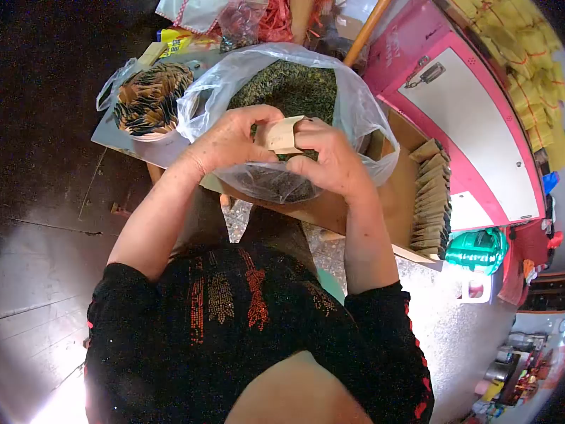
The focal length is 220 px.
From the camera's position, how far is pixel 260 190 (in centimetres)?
37.5

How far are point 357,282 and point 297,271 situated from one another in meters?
0.13

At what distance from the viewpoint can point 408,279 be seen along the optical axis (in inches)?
47.36

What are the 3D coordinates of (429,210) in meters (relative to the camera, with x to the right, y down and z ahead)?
(0.400, -0.002, 0.492)

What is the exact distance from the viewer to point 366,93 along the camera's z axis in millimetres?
322

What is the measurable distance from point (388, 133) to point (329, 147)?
0.565 ft

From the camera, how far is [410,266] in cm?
118.9

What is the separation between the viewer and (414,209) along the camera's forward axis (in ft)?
1.77

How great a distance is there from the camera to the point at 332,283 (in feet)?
1.87

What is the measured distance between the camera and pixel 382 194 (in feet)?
1.63

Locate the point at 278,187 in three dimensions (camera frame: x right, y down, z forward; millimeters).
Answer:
(-7, -44, 380)

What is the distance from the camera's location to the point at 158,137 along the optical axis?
0.32 m

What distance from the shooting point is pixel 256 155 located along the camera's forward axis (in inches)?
11.06

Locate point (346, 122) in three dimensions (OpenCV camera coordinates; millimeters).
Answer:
(123, -170, 373)
